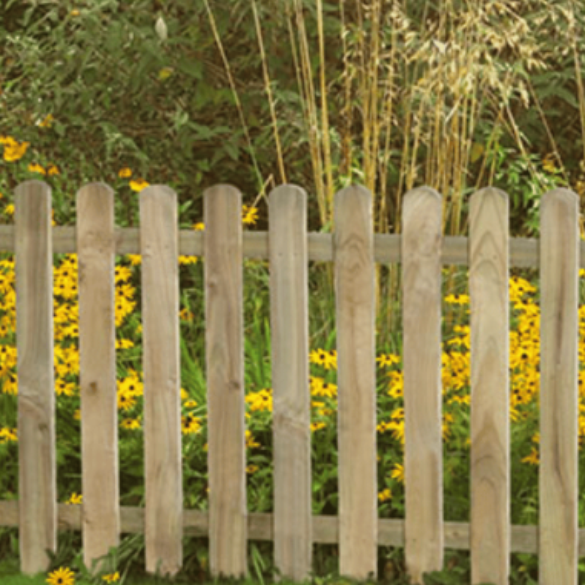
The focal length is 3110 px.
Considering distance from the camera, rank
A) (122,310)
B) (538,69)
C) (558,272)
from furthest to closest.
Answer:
(538,69)
(122,310)
(558,272)

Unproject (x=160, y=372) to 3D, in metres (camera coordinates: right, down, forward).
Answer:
(-0.40, 0.24, 9.44)

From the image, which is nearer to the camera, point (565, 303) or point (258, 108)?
point (565, 303)

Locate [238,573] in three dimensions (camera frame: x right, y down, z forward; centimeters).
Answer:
(-16, 86, 949)

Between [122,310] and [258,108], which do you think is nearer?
[122,310]

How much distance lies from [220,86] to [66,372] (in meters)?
3.88

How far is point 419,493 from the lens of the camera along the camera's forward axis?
9254 mm

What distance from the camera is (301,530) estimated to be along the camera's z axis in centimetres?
940

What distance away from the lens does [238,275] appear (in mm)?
9341

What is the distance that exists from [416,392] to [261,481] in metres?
0.95

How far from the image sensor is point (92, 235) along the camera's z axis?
9.49 meters

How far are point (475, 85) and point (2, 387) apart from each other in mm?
2329

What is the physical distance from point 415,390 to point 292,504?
1.74ft

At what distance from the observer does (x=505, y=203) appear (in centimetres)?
906

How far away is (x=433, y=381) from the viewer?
9201 mm

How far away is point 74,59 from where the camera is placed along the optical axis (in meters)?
14.1

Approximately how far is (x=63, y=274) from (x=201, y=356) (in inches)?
29.6

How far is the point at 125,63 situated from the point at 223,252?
4.82m

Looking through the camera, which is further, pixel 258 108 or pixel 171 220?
pixel 258 108

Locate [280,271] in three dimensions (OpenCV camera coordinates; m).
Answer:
(-0.04, -0.06, 9.30)

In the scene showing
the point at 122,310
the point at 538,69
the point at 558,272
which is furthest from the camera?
the point at 538,69

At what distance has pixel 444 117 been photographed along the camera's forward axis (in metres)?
11.4

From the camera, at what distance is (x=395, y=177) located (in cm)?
1366
